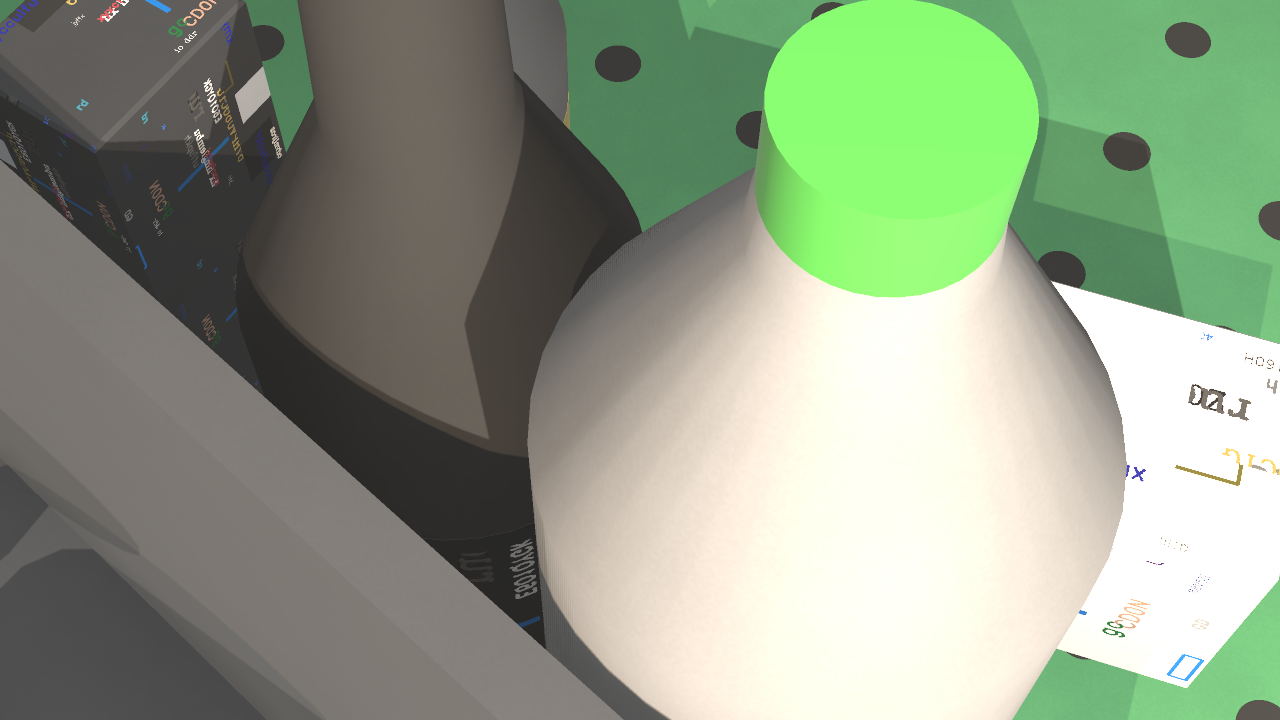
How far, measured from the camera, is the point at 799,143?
0.19 meters

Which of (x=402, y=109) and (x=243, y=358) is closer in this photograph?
(x=402, y=109)

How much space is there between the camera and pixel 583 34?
0.60m

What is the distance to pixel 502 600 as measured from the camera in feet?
1.23

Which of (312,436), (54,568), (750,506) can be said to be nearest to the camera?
(750,506)

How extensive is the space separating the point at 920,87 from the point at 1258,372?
28.0cm

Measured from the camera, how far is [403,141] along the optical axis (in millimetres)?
271

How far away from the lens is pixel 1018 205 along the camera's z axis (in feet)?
1.86

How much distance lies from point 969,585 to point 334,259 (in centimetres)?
11.9

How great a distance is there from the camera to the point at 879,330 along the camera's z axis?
20.9 centimetres

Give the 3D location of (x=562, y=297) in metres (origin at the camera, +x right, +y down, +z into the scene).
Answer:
(-0.013, -0.011, 0.306)

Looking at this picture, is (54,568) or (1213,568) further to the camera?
(54,568)

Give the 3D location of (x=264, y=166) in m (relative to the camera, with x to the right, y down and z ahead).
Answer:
(-0.081, -0.042, 0.389)

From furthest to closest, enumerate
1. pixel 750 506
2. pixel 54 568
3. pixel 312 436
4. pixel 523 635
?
pixel 54 568 > pixel 312 436 > pixel 523 635 > pixel 750 506

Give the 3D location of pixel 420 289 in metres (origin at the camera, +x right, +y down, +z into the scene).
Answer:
(-0.036, -0.011, 0.293)

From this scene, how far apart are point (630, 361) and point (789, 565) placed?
0.03 metres

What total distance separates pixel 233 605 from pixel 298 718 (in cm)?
6.2

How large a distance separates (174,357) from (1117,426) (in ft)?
0.47

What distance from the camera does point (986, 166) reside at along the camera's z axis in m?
0.19

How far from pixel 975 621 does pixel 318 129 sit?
0.419 feet

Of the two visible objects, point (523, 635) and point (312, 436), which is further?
point (312, 436)

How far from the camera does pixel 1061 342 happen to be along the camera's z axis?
0.24 m

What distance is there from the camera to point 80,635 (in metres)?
0.49
